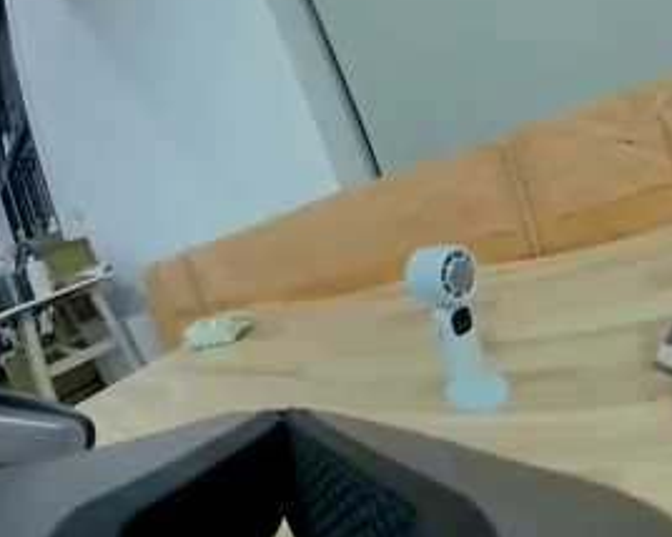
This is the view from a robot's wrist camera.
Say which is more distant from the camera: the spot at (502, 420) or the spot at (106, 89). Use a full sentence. Ranking the spot at (502, 420) and the spot at (106, 89) by depth, the farther comes out as the spot at (106, 89).
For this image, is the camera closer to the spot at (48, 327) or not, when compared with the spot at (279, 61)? No
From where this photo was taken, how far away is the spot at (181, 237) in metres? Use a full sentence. The distance between the lens and the spot at (181, 237) is 1.46 m.
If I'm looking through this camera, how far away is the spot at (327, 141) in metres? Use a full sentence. The range from the camera to the spot at (327, 141) is 1.02 m.
